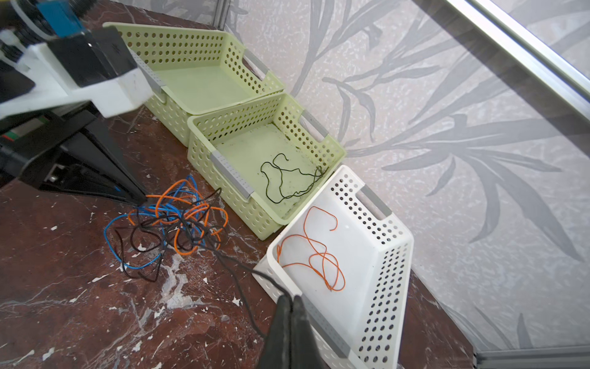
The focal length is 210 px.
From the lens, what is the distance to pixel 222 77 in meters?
0.551

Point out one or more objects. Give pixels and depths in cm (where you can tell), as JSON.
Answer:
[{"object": "dark cable", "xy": [266, 276]}, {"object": "loose orange cable", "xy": [319, 259]}, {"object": "white basket", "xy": [395, 255], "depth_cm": 43.2}]

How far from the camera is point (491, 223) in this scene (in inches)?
16.95

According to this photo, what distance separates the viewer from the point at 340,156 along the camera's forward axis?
1.641 ft

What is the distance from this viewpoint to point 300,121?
1.739 ft

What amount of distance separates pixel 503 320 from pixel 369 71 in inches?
23.94

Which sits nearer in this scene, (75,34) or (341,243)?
(75,34)

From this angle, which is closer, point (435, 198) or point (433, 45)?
point (433, 45)

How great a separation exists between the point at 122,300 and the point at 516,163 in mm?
648

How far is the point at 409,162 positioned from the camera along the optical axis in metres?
0.497

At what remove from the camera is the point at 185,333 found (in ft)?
0.794

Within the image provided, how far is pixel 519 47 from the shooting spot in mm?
322

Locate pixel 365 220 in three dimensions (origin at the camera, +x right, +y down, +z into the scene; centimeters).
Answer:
(17.8, 7.5, 48.0)

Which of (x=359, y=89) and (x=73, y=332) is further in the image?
(x=359, y=89)

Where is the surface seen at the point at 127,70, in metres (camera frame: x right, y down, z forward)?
(-0.112, -0.075, 0.144)

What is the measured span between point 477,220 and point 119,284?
0.636 metres

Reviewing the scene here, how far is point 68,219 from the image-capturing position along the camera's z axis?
24.5cm

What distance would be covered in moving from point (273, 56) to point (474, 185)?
0.623 meters
